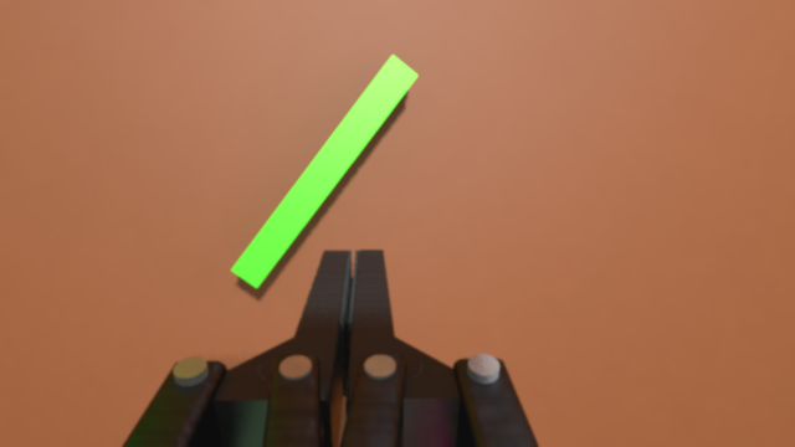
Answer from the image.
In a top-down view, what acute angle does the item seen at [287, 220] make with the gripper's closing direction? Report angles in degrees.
53

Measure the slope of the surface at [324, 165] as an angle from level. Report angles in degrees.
0

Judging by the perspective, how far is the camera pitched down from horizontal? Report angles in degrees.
81

